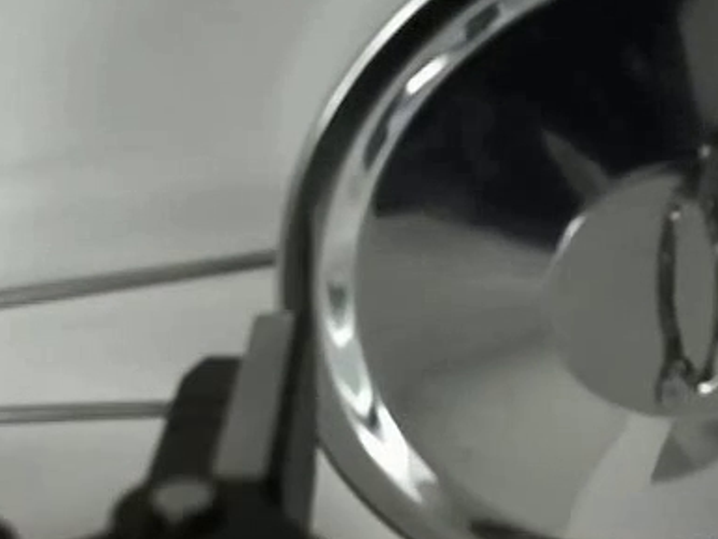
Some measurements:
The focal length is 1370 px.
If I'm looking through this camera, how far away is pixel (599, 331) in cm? 17
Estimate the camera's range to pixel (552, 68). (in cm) 16
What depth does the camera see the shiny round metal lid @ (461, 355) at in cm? 17
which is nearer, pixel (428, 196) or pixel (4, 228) pixel (428, 196)
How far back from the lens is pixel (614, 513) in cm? 18
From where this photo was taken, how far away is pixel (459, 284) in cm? 17
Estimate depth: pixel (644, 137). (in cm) 16
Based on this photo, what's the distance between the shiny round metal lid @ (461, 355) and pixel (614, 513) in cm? 3
